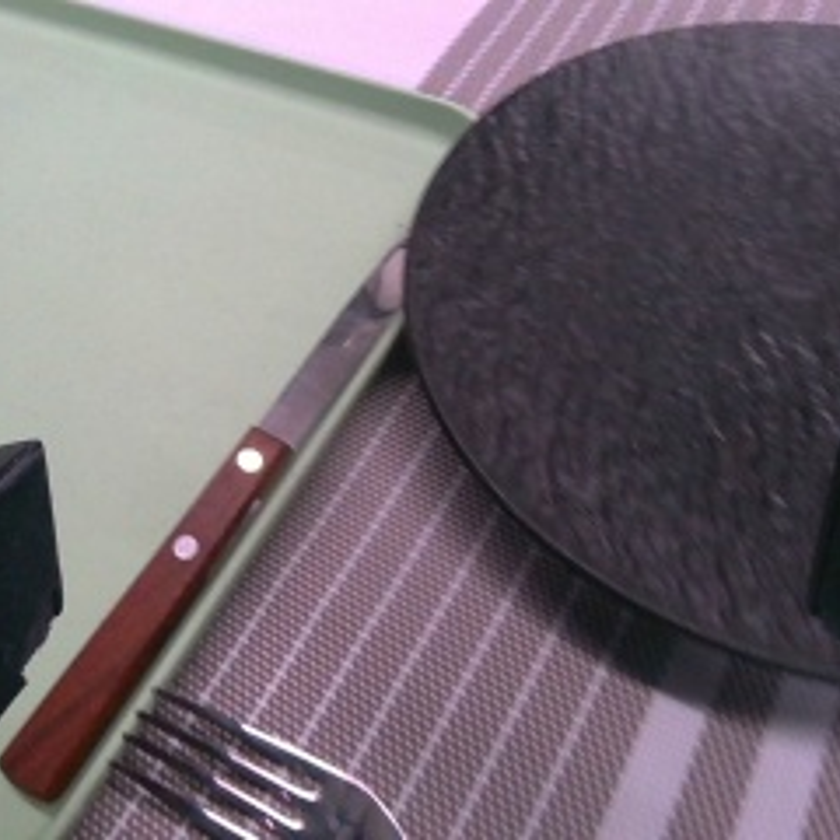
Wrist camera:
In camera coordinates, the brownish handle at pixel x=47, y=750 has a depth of 16.7 cm.
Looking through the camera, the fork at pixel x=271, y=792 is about 16.7 cm away.
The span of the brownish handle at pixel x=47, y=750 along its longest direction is 9.8 cm.
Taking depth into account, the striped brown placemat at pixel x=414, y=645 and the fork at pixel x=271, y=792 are 4.5 cm apart.
